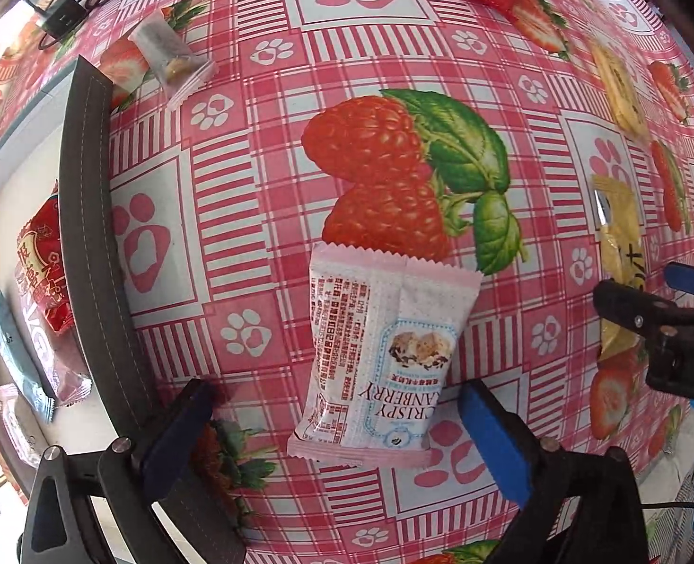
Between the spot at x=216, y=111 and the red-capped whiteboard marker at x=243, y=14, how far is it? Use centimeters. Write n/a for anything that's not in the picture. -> n/a
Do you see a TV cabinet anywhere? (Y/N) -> N.
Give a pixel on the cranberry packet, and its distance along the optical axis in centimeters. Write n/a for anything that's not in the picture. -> x=384, y=355, 11.9 cm
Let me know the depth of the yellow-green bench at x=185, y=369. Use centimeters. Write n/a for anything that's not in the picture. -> n/a
